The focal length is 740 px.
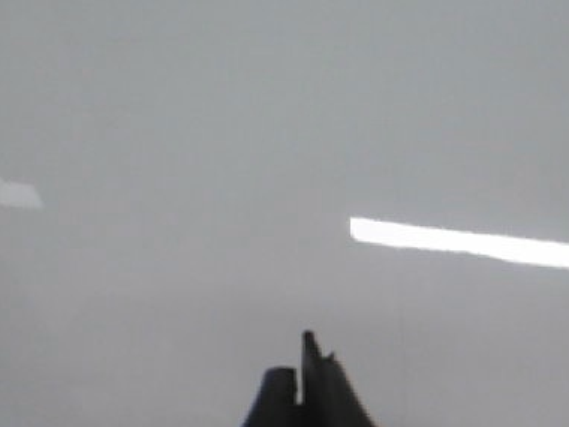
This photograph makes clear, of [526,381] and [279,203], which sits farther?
[279,203]

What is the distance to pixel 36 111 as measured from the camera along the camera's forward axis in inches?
15.11

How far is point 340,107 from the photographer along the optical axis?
35.7 centimetres

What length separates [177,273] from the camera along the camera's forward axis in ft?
1.19

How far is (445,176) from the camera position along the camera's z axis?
13.59 inches

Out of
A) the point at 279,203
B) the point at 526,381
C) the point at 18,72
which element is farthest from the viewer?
the point at 18,72

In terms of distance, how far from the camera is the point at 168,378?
0.36 metres

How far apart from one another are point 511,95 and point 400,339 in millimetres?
125

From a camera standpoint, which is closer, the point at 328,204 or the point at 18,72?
the point at 328,204

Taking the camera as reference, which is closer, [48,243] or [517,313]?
[517,313]

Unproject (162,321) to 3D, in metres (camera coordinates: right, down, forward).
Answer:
(-0.060, 0.053, 0.362)

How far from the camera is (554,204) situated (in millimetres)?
336

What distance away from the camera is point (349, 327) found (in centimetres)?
34.6

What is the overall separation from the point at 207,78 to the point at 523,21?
6.05 inches

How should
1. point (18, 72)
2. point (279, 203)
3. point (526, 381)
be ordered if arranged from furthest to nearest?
point (18, 72)
point (279, 203)
point (526, 381)

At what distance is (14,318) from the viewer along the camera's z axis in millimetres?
375

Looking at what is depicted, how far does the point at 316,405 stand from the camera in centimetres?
9.9

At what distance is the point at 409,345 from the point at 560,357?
6.6 cm

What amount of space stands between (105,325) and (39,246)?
2.11 inches

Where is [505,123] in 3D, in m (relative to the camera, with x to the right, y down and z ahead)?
(0.103, -0.042, 0.343)

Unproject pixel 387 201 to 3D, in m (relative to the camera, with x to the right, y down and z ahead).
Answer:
(0.049, -0.006, 0.349)

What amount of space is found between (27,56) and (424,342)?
9.75 inches

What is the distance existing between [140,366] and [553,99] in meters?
0.23
